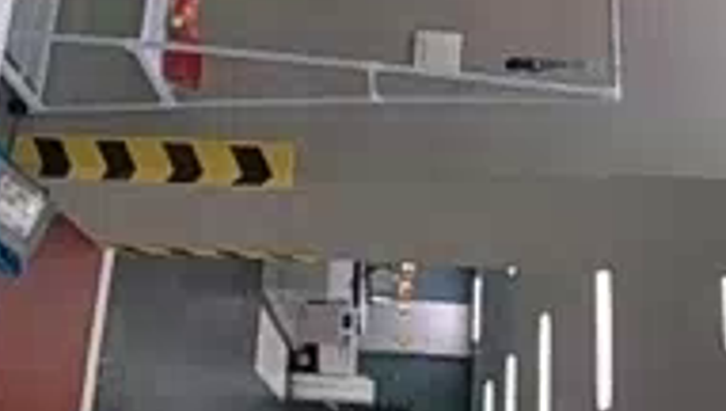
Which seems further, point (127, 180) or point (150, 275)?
point (150, 275)

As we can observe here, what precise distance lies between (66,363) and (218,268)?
2403mm

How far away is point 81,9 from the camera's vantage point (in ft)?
7.810

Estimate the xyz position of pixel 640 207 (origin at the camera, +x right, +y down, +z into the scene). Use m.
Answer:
(0.741, 0.011, 2.332)

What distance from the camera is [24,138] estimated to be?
224.2 cm

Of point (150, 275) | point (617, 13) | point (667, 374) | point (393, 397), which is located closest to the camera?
point (617, 13)

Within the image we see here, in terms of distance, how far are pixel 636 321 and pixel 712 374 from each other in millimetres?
1421

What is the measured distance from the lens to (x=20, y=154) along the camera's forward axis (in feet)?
7.383

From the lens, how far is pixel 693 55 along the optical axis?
2276 millimetres

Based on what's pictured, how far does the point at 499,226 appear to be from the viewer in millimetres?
2502

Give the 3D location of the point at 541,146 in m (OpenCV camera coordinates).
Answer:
(0.448, -0.146, 2.193)

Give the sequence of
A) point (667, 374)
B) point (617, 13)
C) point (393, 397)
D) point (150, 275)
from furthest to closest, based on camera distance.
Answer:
point (393, 397) > point (667, 374) > point (150, 275) > point (617, 13)

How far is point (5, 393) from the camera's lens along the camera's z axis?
2.408 m

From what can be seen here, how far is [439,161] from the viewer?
7.194 ft

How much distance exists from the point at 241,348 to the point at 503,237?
12.497 ft

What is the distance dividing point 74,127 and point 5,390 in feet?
2.804

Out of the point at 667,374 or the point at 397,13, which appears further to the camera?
the point at 667,374

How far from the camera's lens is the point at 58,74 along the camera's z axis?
2.282 metres

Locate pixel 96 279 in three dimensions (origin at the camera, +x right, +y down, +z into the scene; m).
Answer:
(-1.045, 0.290, 3.131)

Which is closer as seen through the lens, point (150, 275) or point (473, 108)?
point (473, 108)

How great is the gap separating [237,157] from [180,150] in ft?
0.524

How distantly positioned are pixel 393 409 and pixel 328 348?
475.3 cm

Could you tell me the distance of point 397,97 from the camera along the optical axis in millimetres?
2124
